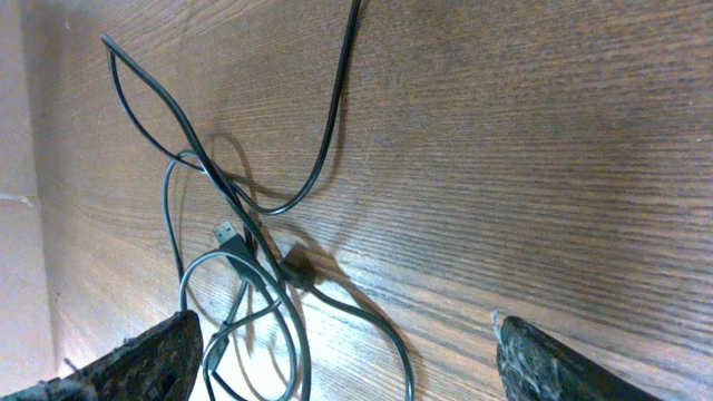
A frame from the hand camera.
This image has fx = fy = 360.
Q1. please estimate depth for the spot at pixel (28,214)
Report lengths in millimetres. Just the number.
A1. 751

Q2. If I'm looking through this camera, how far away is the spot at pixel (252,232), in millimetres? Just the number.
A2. 208

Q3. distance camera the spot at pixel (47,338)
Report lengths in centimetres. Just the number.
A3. 78.2

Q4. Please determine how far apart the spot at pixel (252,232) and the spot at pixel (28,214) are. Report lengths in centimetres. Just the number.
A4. 82.7

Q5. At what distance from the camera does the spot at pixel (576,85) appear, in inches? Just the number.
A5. 4.1

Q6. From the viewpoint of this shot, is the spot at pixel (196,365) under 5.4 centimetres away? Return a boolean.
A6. False

